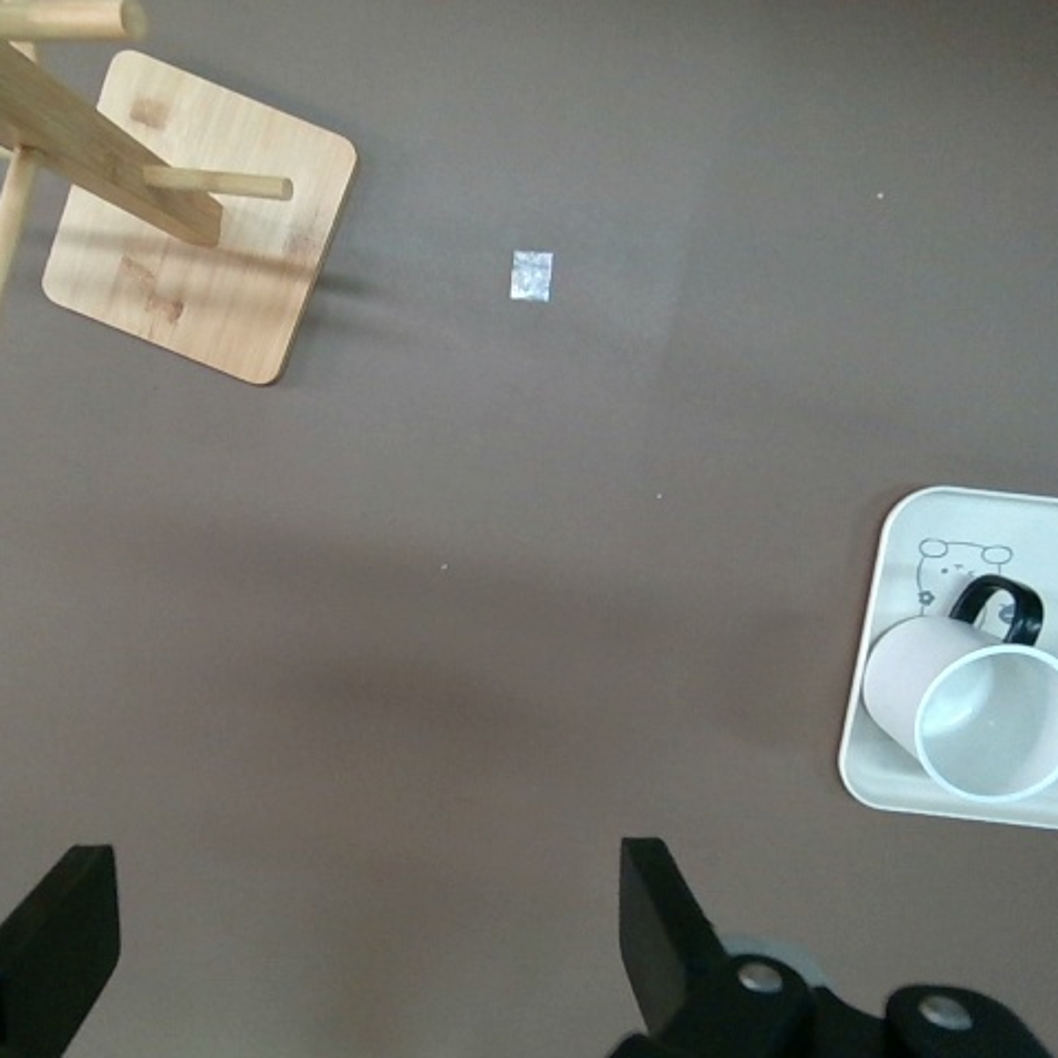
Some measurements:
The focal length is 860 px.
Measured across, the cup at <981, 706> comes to 9.5 cm.
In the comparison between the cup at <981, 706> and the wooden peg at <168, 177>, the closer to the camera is the wooden peg.
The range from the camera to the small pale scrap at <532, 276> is 53.5 cm.
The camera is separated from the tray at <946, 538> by 54.8 cm.
